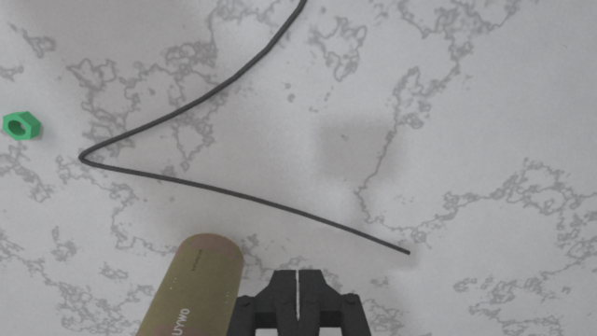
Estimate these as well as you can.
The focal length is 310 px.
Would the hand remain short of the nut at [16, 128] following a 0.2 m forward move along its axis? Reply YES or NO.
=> NO.
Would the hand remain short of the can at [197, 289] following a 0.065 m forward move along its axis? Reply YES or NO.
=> NO.
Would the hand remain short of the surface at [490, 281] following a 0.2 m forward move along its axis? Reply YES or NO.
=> NO.
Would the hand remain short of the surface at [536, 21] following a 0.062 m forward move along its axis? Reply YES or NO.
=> YES.
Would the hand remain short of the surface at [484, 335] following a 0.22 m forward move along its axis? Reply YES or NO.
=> NO.
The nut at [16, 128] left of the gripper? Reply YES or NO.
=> YES.
